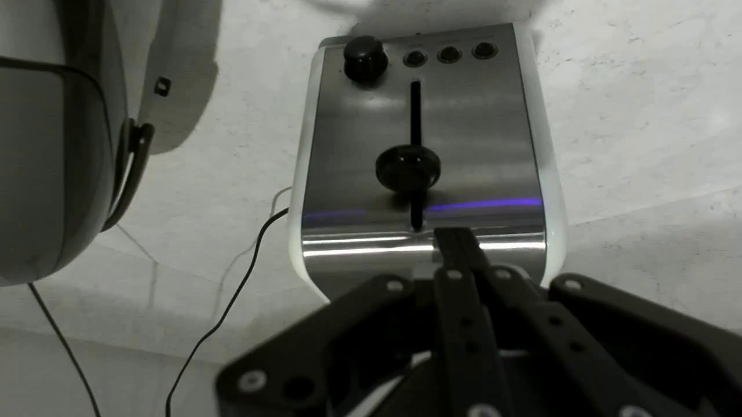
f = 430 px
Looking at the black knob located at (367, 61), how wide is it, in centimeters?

Around 3 cm, I'd say.

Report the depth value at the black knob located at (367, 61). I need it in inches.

Roughly 11 in.

